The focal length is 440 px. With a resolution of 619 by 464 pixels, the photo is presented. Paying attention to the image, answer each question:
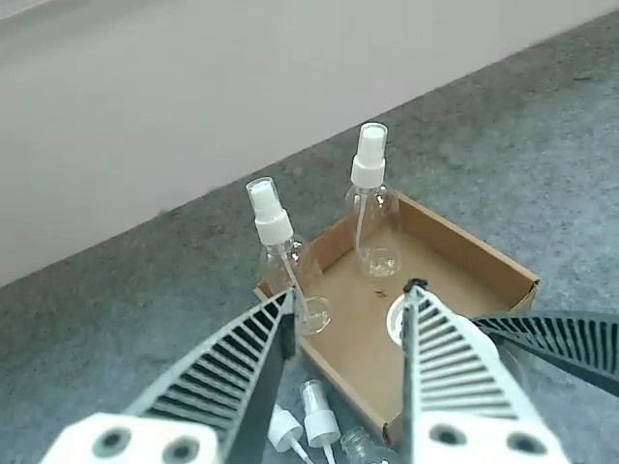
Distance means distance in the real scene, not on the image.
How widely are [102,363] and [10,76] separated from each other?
25.7 centimetres

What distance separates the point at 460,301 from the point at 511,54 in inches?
12.61

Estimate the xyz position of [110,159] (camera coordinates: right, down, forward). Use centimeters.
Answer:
(-20.6, -7.4, 45.6)

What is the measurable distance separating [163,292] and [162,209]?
0.366 feet

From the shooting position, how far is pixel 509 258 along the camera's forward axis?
12.27 inches

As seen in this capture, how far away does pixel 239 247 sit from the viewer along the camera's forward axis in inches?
16.51

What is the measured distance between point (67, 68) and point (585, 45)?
518 mm

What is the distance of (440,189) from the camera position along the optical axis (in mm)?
400

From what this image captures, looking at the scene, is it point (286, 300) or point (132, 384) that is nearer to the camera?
point (286, 300)

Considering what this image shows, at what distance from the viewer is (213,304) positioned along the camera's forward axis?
0.39 m

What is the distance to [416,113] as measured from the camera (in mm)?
470

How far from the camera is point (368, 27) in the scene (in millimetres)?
484

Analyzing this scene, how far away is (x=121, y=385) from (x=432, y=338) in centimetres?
33.3

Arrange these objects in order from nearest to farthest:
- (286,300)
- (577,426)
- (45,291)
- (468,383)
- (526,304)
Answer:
(468,383) < (286,300) < (577,426) < (526,304) < (45,291)

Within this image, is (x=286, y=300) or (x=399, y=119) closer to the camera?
(x=286, y=300)

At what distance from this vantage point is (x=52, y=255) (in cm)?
47.9

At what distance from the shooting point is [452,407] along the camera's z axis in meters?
0.08

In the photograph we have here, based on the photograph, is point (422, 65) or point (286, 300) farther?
point (422, 65)

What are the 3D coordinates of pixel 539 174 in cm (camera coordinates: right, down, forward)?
(20.1, -5.0, 38.4)

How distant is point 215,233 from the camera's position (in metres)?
0.44

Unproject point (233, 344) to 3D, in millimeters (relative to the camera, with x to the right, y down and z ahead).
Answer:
(-19, 28, 109)

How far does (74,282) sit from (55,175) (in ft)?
0.36

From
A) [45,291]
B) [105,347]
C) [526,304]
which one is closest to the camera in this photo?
[526,304]
